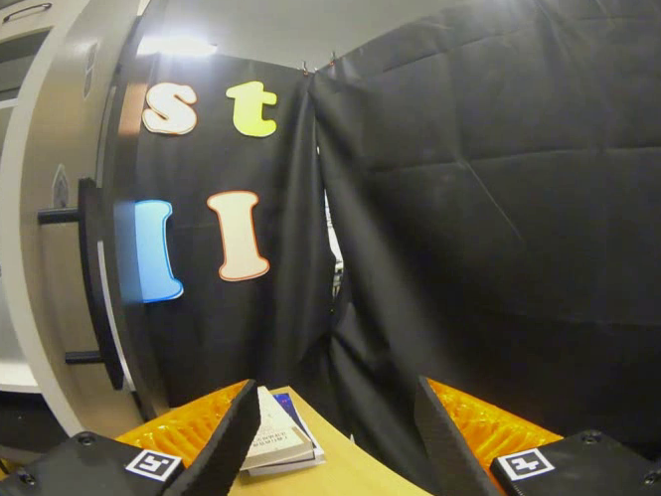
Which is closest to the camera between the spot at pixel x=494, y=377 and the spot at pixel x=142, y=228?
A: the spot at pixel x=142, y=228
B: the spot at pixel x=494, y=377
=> B
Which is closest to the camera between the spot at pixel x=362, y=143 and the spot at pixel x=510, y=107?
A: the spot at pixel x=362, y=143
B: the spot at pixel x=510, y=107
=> B
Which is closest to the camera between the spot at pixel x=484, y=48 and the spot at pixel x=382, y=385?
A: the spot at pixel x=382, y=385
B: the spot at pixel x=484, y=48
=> B
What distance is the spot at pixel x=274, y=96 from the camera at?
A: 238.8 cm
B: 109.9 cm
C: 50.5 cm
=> B
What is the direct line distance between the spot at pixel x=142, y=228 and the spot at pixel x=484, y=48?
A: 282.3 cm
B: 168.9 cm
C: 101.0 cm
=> C
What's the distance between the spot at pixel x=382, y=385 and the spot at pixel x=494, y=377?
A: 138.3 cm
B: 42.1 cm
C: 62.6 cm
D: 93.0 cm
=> B
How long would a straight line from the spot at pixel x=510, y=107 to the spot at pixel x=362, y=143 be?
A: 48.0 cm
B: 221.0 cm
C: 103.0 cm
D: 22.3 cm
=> A
